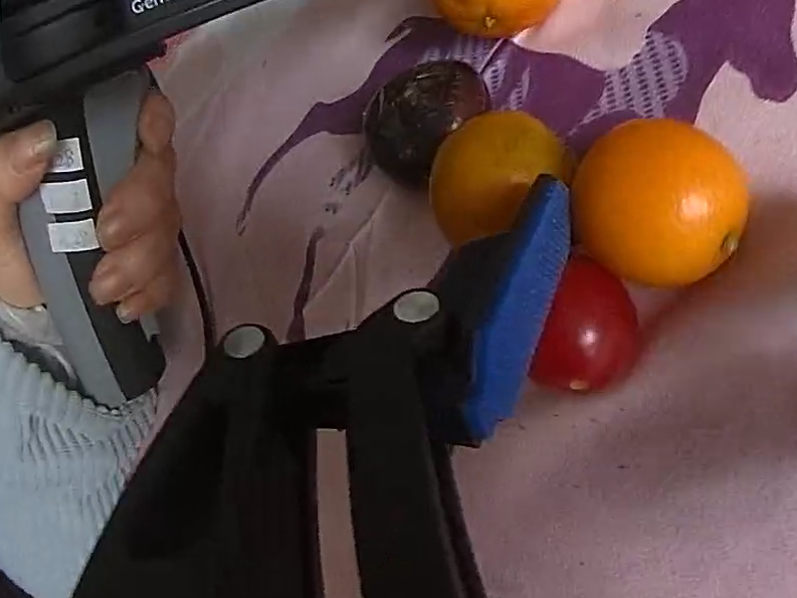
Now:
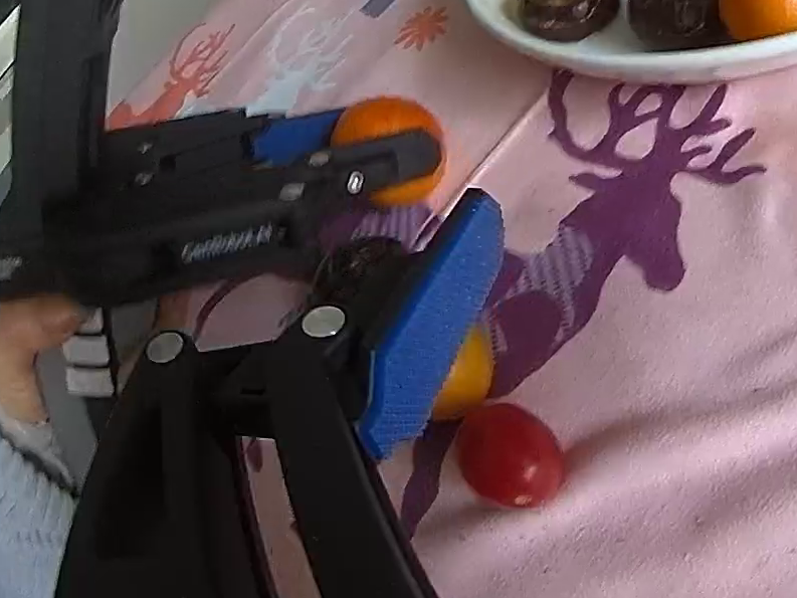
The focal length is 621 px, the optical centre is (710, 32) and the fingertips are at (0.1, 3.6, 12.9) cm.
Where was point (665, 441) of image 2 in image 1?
[779, 290]
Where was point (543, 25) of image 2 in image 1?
out of view
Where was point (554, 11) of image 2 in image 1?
out of view
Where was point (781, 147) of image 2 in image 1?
out of view
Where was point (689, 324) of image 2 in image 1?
out of view
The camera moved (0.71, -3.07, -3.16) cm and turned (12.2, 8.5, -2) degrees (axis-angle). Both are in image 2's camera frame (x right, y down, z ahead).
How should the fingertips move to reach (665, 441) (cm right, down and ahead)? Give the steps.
Same point in image 1: (779, 290)
Lens distortion: too large to triangulate
Estimated depth: about 14.1 cm
Right of the camera: about -1.2 cm
Down from the camera: about 11.1 cm
From the fingertips = (right, down, depth) - fingertips = (-1.2, 11.1, 14.1) - (0.1, 3.6, 12.9) = (-1.3, 7.5, 1.2) cm
Would closing now pinch that exact spot? no
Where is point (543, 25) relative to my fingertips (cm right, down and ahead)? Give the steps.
Same point in image 1: out of view, so can't triangulate
Estimated depth: about 25.1 cm
Right of the camera: about -7.0 cm
Down from the camera: about -0.3 cm
From the fingertips = (right, down, depth) - fingertips = (-7.0, -0.3, 25.1) - (0.1, 3.6, 12.9) = (-7.1, -3.9, 12.2) cm
Would closing now pinch that exact spot? no
